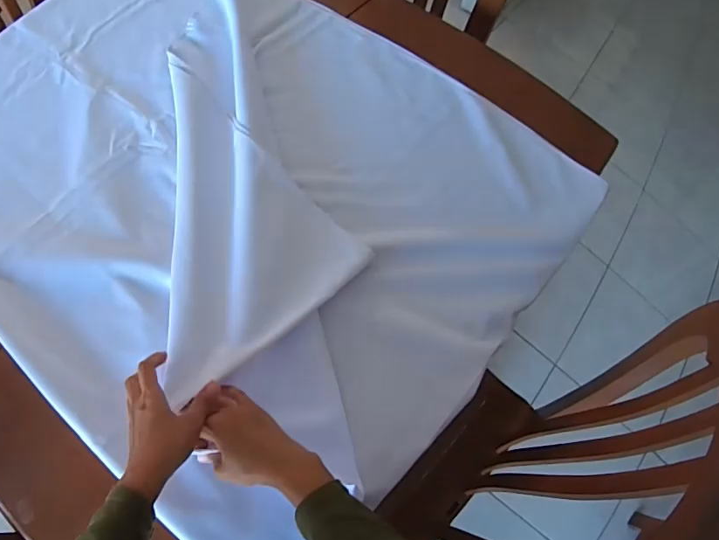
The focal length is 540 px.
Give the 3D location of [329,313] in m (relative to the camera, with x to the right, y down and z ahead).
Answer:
(-0.034, 0.049, 0.609)

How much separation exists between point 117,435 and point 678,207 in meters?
1.859

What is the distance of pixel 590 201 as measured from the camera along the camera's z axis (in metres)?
0.722

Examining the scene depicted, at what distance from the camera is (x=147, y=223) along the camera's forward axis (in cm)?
63.1

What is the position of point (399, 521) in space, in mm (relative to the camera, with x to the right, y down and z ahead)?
(77, 408, 820)

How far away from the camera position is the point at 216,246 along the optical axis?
61.5cm

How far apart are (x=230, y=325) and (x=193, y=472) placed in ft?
0.534

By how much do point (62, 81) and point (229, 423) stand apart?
0.622 m

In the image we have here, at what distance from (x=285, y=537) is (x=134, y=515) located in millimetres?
183

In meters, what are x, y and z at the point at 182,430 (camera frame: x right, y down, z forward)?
(-0.149, 0.136, 0.427)

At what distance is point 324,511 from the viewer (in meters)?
0.409

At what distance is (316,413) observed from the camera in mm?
561

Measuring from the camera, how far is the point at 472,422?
0.897 meters

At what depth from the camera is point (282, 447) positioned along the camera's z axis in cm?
45.4

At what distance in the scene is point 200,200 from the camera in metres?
0.637

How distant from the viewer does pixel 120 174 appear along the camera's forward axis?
0.661 metres

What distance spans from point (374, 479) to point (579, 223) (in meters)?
0.438
